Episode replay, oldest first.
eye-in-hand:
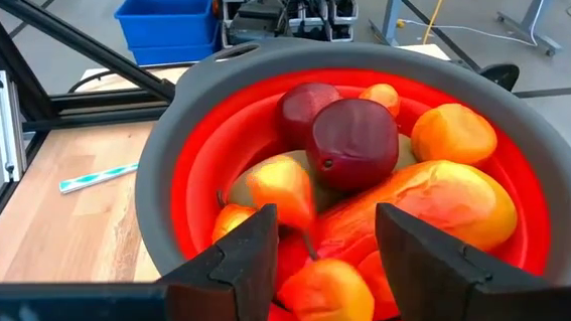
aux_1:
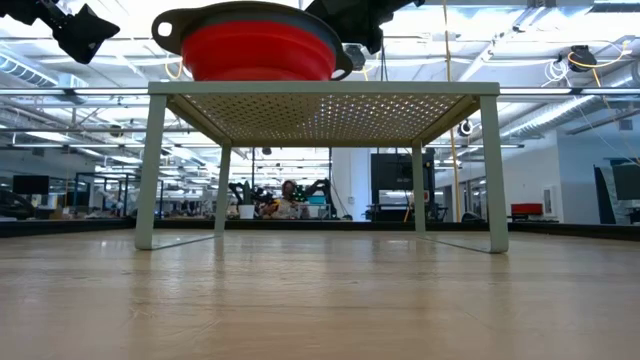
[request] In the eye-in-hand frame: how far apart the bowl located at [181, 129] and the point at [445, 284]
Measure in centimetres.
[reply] 14.4
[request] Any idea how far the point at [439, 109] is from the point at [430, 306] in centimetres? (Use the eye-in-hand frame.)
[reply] 13.0
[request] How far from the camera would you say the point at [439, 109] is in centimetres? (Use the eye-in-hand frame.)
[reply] 17.4
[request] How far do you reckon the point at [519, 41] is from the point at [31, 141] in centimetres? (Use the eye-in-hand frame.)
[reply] 320.2
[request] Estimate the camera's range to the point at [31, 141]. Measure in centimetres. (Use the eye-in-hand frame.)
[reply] 51.0
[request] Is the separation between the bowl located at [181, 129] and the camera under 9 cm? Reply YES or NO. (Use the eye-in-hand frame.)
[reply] NO.
